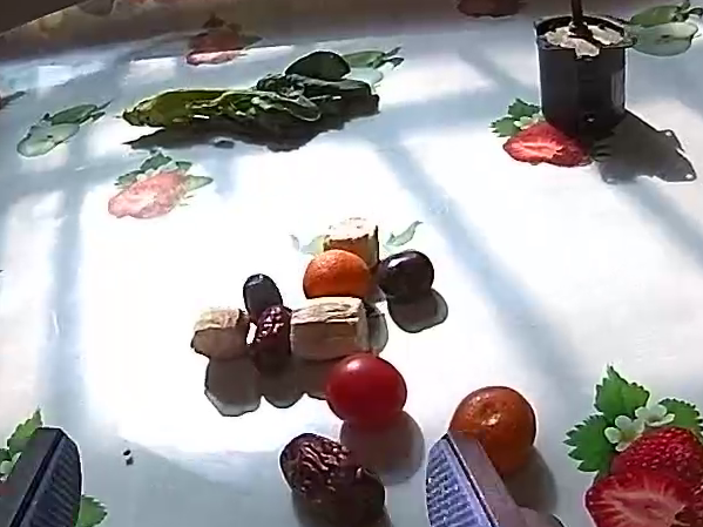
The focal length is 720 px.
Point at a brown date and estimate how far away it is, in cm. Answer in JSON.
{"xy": [335, 480], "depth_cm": 24.4}
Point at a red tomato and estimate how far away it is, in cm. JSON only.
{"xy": [367, 390], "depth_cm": 27.5}
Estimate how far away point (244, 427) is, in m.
0.304
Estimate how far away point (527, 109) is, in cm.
45.9
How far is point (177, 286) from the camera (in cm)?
39.6
